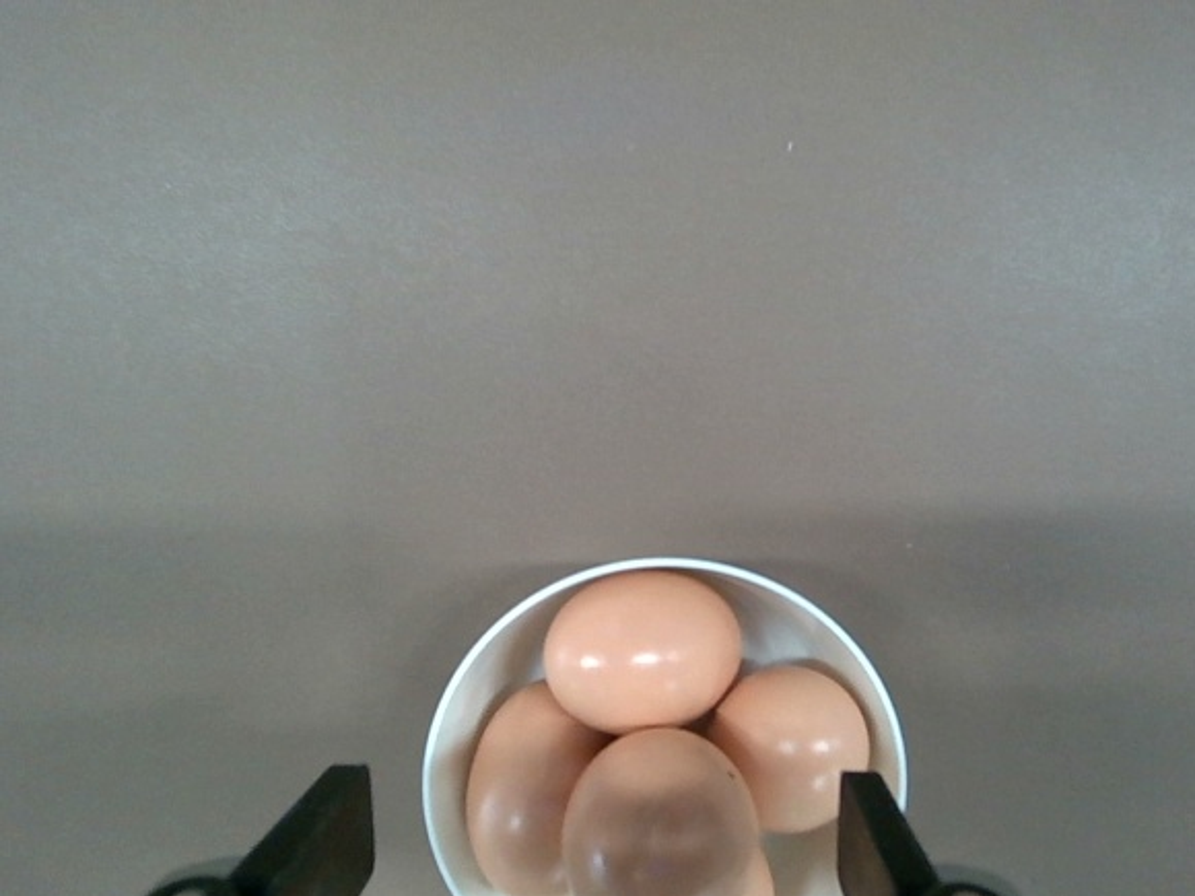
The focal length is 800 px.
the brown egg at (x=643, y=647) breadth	5.0 cm
